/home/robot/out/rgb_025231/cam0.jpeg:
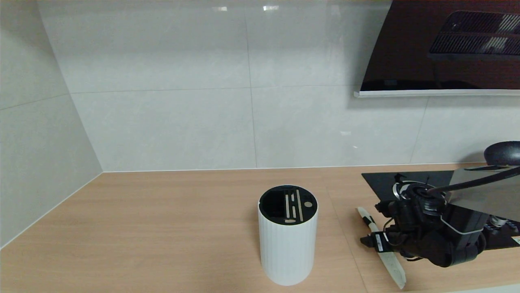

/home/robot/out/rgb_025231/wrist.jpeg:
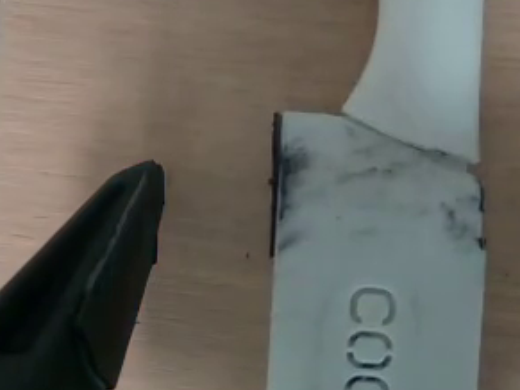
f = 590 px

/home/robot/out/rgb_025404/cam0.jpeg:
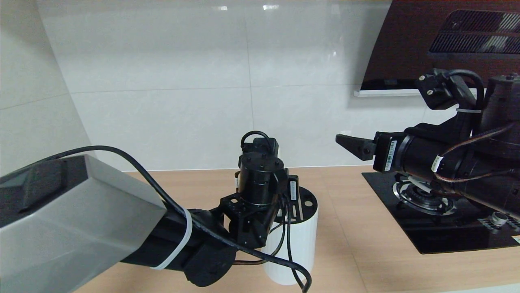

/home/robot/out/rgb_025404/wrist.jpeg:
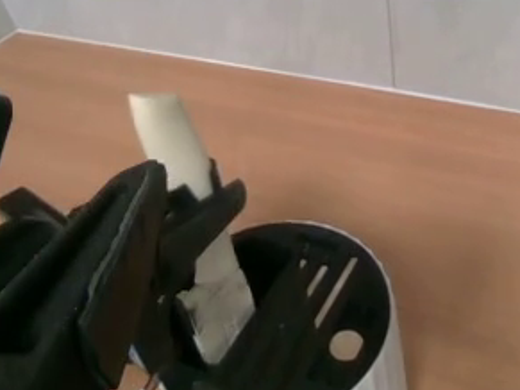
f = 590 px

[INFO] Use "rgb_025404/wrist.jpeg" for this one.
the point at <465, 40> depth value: 28.0 in.
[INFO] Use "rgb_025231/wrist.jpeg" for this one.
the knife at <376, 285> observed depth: 4.5 in.
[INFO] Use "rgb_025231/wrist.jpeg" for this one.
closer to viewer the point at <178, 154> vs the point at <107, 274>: The point at <107, 274>.
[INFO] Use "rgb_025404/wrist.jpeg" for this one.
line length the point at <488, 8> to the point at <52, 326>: 27.5 in.
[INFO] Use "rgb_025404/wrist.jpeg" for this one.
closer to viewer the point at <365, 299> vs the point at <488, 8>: The point at <365, 299>.
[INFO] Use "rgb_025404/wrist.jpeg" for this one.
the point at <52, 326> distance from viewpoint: 3.3 in.
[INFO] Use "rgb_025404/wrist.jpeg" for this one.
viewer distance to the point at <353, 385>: 12.3 in.
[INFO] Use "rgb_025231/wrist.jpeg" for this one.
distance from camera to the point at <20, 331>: 3.4 in.
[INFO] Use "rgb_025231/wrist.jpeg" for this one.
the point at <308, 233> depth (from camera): 4.6 in.
